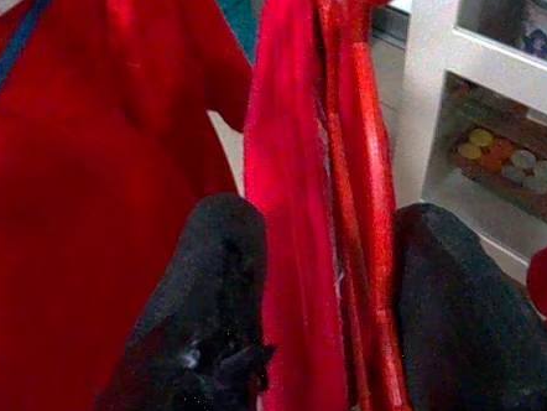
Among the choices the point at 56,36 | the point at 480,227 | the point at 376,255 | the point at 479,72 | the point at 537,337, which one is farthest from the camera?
the point at 480,227

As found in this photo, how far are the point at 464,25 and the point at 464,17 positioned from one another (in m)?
0.011

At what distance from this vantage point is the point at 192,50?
37.6cm

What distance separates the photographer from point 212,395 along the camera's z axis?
0.063m

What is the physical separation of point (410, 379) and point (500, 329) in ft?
0.057

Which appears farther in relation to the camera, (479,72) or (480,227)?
(480,227)

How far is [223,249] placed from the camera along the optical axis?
0.076 meters

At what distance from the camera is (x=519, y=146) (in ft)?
2.631

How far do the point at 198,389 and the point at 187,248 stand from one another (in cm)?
2.2

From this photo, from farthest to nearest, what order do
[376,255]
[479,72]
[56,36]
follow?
[479,72] > [56,36] > [376,255]

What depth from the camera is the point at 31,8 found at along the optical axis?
0.856ft

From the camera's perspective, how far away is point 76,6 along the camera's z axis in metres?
0.286

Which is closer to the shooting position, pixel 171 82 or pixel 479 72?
pixel 171 82

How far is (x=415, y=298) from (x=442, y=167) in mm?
812

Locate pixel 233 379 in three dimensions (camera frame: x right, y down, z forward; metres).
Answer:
(-0.005, 0.022, 0.065)

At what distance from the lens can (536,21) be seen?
1.968 feet

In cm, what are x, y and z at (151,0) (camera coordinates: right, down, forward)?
(-7.9, -13.2, 31.4)

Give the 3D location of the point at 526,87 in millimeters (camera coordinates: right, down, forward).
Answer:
(291, -136, 559)

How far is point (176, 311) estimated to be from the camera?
2.66 inches

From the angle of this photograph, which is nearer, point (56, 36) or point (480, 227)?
point (56, 36)

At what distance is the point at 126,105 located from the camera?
339 millimetres
